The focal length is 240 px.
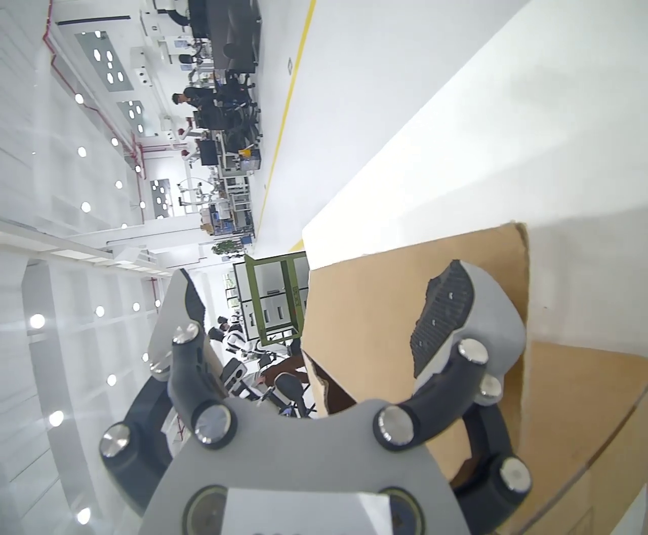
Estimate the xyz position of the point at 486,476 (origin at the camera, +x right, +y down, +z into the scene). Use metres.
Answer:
(0.044, 0.057, 0.057)

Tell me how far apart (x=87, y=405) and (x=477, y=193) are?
6.38 m

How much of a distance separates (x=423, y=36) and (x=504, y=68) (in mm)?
1141

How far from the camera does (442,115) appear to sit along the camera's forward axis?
0.778ft

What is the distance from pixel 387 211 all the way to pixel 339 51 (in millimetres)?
1740

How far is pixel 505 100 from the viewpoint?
17.9 cm

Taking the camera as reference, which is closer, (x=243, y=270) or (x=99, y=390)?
(x=243, y=270)

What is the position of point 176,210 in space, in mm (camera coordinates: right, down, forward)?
(-3795, -1290, 6446)

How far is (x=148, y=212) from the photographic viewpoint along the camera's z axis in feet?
21.02

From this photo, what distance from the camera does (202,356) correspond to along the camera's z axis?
77 mm

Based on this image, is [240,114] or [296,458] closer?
[296,458]

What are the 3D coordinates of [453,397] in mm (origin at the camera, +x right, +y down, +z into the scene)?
(36, 36, 61)

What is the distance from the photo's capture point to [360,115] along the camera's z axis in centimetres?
146.3

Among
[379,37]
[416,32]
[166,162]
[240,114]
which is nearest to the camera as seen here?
[416,32]

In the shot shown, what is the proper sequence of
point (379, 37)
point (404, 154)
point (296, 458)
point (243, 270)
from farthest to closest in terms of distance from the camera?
point (243, 270) → point (379, 37) → point (404, 154) → point (296, 458)

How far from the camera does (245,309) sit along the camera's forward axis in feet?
7.04

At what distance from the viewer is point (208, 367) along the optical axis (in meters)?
0.08

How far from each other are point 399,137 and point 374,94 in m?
1.27

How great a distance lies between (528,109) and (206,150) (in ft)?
15.51

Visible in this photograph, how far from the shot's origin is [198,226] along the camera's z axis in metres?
6.10

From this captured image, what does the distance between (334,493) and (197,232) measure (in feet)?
22.38

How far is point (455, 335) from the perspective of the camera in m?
0.07

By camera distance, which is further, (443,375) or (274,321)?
(274,321)
